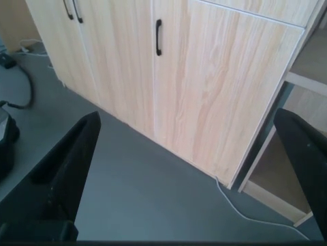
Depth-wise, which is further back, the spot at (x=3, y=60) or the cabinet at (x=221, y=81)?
The spot at (x=3, y=60).
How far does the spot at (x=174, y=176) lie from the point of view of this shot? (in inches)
Approximately 43.8 inches.
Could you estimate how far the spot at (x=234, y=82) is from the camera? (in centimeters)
Approximately 68.6 centimeters.
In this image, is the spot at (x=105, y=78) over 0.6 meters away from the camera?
Yes.
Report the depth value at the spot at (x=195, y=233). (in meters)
Approximately 0.957 meters.
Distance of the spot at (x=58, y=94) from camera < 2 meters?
Yes.
